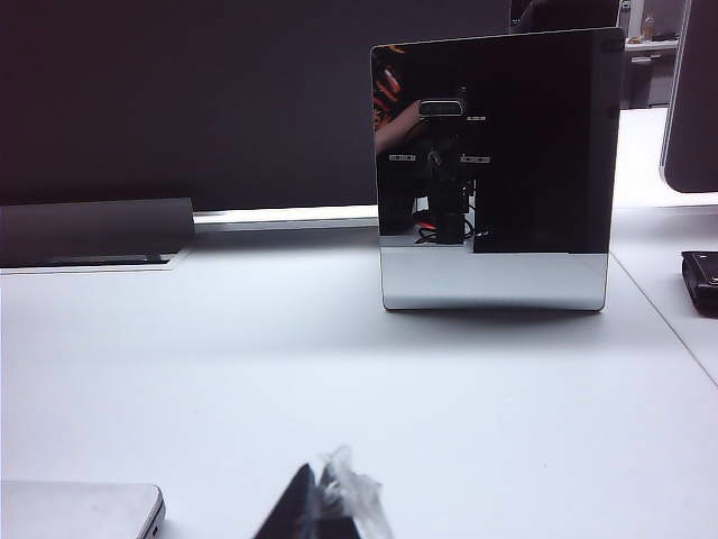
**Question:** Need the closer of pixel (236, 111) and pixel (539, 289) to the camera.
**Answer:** pixel (539, 289)

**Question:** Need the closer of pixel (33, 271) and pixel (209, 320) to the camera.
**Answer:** pixel (209, 320)

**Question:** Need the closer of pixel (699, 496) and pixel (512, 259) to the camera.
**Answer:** pixel (699, 496)

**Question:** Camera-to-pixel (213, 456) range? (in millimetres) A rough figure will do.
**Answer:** roughly 328 mm

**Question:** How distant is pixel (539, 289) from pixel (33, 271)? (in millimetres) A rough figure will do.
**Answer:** roughly 597 mm

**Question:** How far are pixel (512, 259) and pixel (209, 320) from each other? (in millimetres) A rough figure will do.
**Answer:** roughly 288 mm

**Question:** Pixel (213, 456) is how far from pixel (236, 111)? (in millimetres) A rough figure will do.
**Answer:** roughly 478 mm

